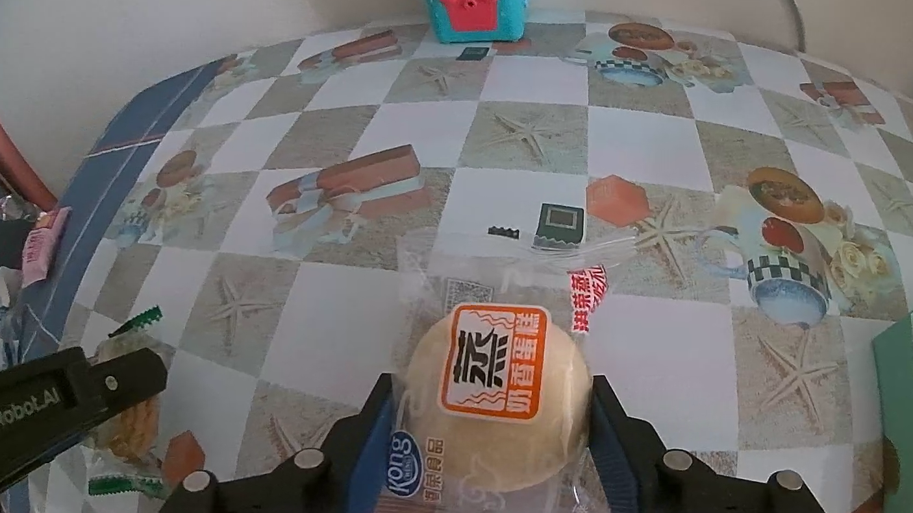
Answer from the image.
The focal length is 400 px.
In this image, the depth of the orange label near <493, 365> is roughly 102 mm.
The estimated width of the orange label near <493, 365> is 25 mm.
